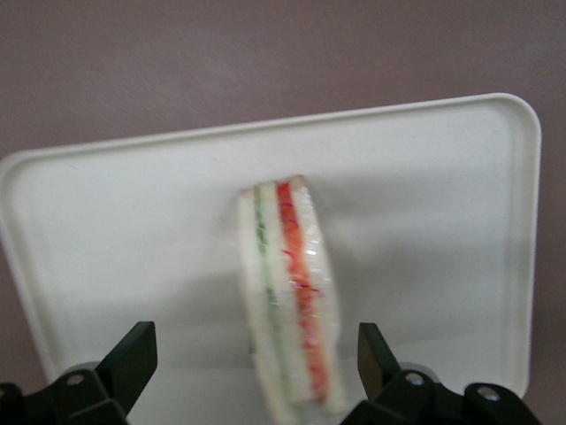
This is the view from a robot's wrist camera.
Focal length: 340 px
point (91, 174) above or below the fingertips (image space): above
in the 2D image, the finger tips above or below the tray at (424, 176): below
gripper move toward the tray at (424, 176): right by 4 inches, up by 3 inches and forward by 4 inches
